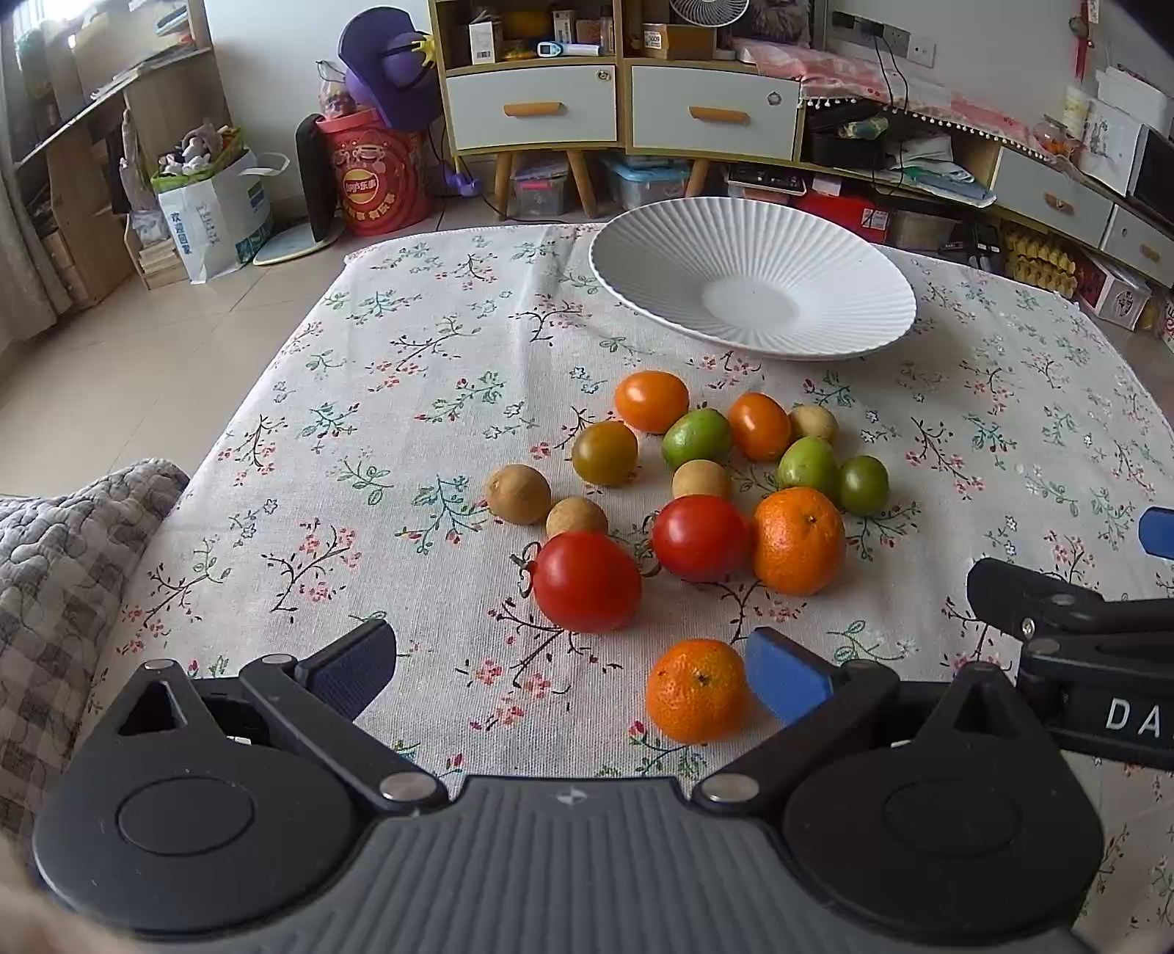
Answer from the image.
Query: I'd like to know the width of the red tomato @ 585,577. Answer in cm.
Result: Approx. 3.9 cm.
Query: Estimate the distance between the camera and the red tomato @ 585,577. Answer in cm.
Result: Approx. 18.7 cm.
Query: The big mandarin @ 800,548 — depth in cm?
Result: Approx. 18.9 cm.
